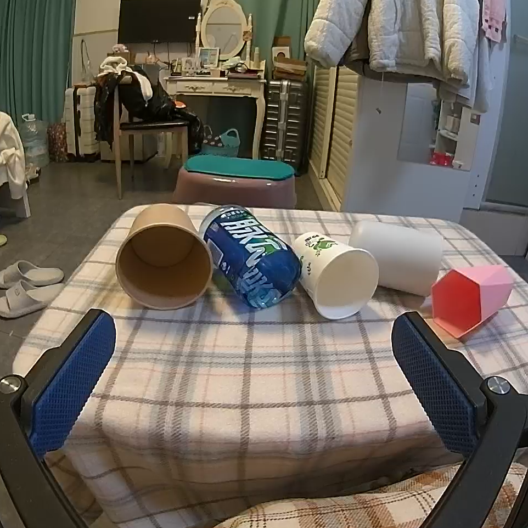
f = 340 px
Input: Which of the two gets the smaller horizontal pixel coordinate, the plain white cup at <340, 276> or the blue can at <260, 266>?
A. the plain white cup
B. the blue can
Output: B
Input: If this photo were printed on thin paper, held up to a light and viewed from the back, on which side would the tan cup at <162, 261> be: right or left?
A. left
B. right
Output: B
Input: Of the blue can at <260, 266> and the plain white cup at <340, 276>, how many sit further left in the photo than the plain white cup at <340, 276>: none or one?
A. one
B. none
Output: A
